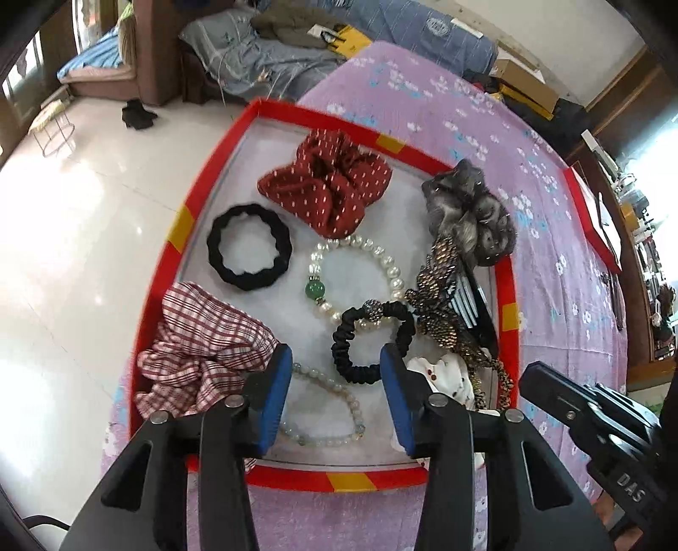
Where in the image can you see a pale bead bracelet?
[339,394]

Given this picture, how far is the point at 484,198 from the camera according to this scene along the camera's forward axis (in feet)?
0.634

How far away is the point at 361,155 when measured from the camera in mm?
184

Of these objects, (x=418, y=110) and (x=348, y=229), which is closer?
(x=348, y=229)

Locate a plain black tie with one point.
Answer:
[214, 246]

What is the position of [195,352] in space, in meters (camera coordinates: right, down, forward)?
(-0.067, 0.033, 0.108)

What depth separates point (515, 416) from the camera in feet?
0.205

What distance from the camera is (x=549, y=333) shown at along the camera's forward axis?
24.1 cm

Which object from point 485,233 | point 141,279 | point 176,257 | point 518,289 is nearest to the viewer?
point 176,257

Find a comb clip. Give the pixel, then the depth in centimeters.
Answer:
[465,304], 16.0 centimeters

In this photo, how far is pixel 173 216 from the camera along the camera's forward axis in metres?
0.921

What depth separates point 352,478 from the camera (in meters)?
0.121

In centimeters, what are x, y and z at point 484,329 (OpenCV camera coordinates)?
(10.2, 3.2, 15.9)

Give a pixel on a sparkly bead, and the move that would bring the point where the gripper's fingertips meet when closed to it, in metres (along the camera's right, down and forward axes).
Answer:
[372, 309], offset (0.021, -0.019, 0.025)

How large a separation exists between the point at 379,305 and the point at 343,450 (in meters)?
0.096

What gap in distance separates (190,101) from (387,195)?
1703 millimetres

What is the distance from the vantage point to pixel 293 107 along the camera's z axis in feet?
0.612

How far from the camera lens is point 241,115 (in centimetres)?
16.4

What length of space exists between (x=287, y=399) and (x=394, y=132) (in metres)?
0.292

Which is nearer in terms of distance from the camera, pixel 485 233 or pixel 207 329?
pixel 207 329

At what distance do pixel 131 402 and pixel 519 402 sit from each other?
0.313 metres

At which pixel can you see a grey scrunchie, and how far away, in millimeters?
(470, 212), 196 millimeters

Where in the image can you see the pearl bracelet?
(384,263)
